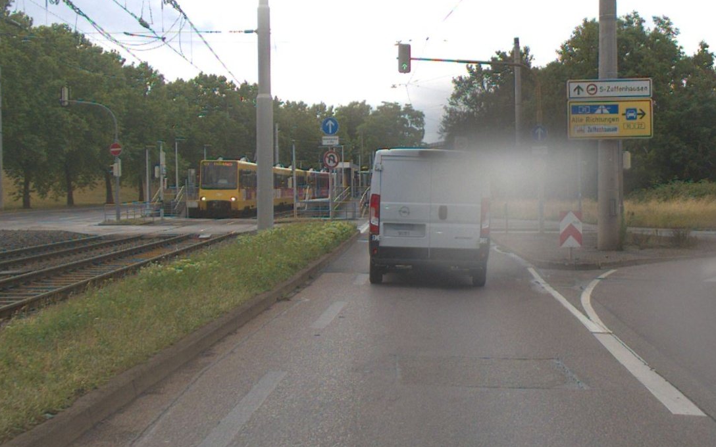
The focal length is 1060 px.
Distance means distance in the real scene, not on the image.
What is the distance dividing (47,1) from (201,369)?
23.5 meters

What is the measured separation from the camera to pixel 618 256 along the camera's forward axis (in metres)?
23.9

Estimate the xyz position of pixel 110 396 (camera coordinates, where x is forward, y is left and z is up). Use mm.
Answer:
(7309, 1654, -1105)

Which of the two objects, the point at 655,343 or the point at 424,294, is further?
the point at 424,294

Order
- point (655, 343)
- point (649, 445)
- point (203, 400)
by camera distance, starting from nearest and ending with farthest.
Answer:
1. point (649, 445)
2. point (203, 400)
3. point (655, 343)

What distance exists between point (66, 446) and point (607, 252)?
20586mm

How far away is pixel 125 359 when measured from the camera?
8591 mm

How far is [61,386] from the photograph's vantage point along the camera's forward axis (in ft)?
24.0

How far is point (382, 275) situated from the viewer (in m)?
17.1

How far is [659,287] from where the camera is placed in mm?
17601

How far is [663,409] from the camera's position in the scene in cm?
743

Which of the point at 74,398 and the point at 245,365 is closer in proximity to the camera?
the point at 74,398

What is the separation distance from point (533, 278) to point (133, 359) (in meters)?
11.7

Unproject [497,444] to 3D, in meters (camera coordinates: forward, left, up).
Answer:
(6.45, -0.85, -1.28)

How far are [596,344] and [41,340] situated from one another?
17.2ft

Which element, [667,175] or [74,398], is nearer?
[74,398]

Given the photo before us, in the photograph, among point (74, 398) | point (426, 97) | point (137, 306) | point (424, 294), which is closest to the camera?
point (74, 398)

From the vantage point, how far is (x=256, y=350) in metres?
10.3

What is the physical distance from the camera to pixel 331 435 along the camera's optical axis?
6716 mm

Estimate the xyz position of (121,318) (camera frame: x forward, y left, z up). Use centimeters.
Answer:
(1018, 221, -85)

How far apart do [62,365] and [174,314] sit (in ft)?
9.79

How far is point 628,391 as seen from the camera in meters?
8.20

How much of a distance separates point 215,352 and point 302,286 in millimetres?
6844
